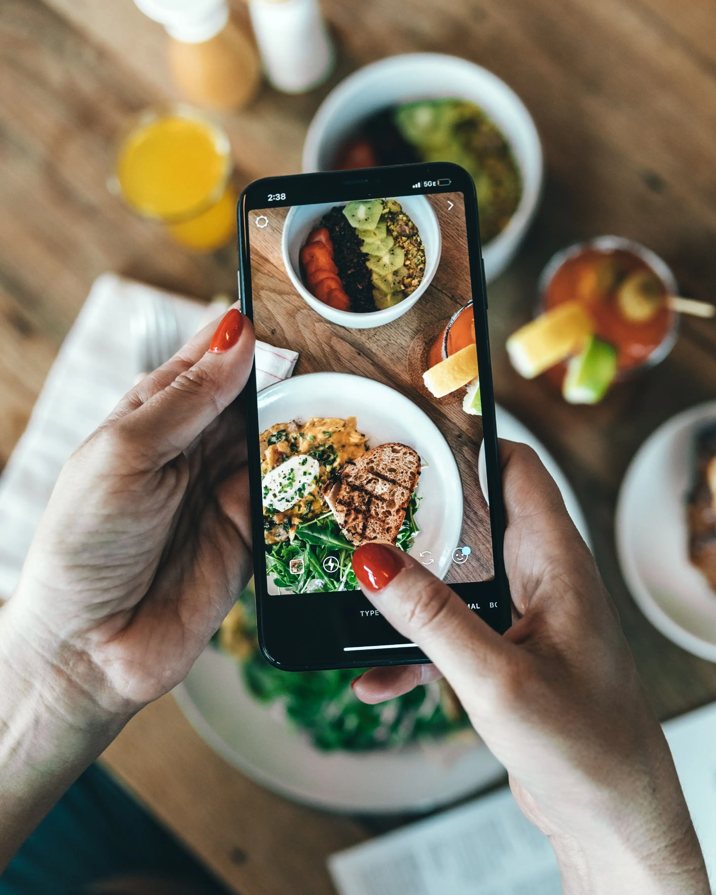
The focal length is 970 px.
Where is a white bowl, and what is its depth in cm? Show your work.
Pixel: (430, 87)
Opposite edges: (341, 81), (542, 176)
Apparent span = sqrt((542 - 341)^2 + (176 - 81)^2) = 222 px
True span ≈ 14.0 cm
Depth = focal length * true span / apparent span = 970 * 14.0 / 222 = 61.2 cm
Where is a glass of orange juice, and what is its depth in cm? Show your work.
Pixel: (179, 174)
Opposite edges: (143, 111), (218, 247)
Apparent span = sqrt((218 - 143)^2 + (247 - 111)^2) = 155 px
True span ≈ 10.7 cm
Depth = focal length * true span / apparent span = 970 * 10.7 / 155 = 67.0 cm
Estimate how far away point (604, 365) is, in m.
0.598
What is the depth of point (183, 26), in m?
0.619
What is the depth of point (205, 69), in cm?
64.9
